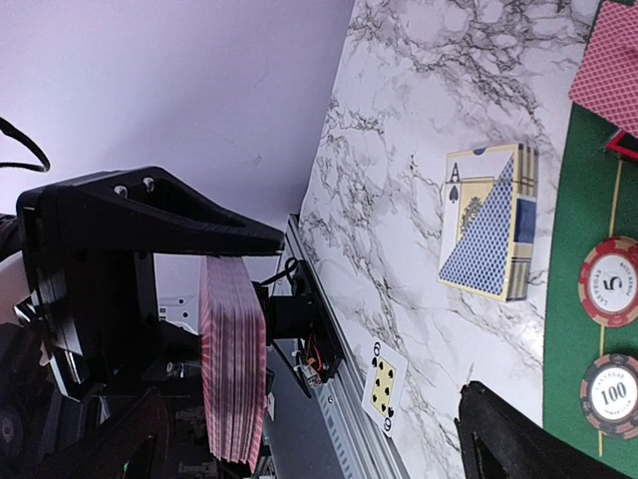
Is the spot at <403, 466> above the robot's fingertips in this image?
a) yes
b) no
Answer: b) no
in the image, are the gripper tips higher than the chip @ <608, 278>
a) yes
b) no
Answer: b) no
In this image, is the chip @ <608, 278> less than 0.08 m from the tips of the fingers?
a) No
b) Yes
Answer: a) No
